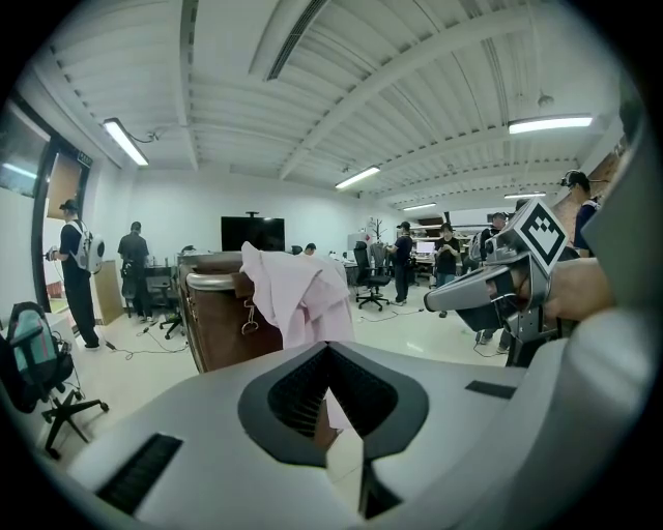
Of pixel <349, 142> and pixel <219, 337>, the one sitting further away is pixel <349, 142>.
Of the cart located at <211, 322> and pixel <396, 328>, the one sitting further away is pixel <396, 328>.
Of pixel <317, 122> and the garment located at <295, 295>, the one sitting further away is pixel <317, 122>.
